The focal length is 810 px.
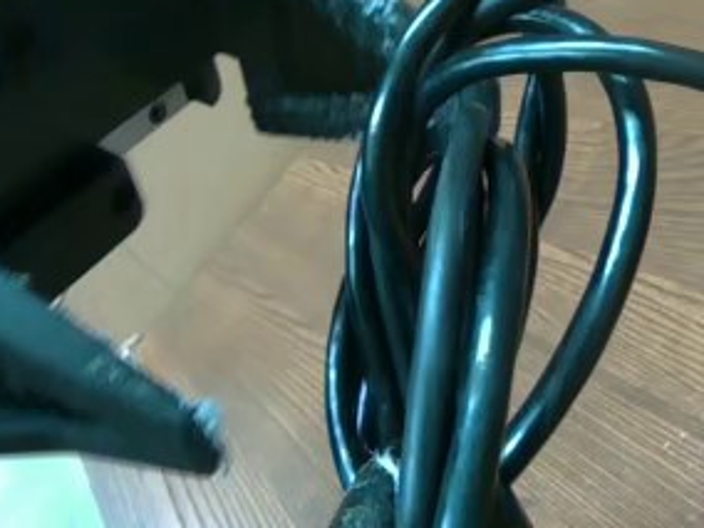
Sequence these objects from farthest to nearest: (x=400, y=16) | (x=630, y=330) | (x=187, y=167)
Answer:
(x=187, y=167) → (x=630, y=330) → (x=400, y=16)

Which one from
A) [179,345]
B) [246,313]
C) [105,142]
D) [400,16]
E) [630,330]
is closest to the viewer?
[400,16]

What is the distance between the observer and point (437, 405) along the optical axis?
0.082 metres

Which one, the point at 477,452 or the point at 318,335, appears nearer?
the point at 477,452

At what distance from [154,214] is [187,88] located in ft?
2.787

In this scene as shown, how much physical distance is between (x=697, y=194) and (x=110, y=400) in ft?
1.671

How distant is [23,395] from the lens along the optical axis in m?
0.133

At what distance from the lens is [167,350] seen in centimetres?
96.3

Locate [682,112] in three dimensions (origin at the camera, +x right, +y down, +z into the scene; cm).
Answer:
(26.0, -11.9, 59.9)

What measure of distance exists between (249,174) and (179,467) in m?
0.956

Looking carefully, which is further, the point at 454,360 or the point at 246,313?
the point at 246,313

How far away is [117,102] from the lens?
0.600 feet

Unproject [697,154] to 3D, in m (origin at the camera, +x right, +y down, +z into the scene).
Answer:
(0.254, -0.080, 0.560)

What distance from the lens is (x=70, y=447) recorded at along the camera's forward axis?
0.132m

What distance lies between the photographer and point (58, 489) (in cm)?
92.7

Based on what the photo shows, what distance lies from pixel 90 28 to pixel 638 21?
2.175 ft

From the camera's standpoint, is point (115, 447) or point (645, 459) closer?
point (115, 447)

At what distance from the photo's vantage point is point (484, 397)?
8.1 centimetres

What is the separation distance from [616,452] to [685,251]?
0.145 metres

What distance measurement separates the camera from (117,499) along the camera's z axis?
32.60 inches

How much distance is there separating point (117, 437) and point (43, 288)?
0.067 metres

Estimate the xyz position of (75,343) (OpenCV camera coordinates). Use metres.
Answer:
(-0.036, 0.010, 0.112)

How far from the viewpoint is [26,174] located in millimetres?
173
